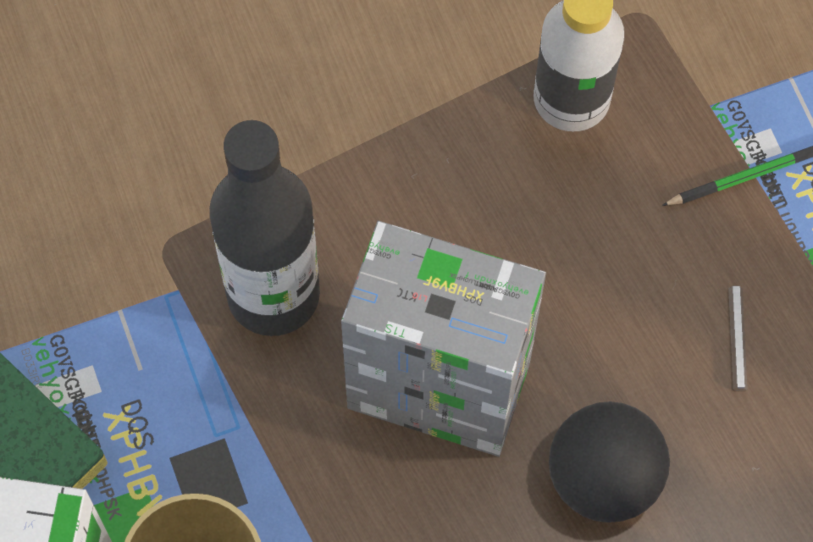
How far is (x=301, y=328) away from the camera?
4.632ft

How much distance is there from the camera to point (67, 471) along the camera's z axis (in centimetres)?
135.2

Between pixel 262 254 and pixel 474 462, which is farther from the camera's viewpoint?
pixel 474 462

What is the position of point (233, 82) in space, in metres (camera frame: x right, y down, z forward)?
(-0.194, -0.212, 2.490)

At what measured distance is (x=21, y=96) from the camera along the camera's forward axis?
2483 millimetres

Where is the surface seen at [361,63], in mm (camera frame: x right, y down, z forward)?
(-51, -233, 2499)

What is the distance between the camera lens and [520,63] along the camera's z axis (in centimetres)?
250.0

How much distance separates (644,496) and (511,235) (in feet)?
0.69

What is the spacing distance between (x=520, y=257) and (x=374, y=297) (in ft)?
0.69

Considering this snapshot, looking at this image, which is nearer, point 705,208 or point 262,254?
point 262,254

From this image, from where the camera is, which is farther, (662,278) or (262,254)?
(662,278)

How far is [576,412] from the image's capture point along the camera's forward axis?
1339 millimetres

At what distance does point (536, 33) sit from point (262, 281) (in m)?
1.25

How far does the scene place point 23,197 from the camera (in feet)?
8.00

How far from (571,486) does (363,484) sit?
13.6 cm

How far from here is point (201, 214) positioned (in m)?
2.43

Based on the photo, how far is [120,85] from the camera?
8.162ft

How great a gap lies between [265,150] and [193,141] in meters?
1.27

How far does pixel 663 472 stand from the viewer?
4.347 feet

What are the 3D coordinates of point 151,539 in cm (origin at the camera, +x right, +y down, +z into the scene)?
(-14.9, 15.7, 129.1)

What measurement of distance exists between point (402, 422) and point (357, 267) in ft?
0.36
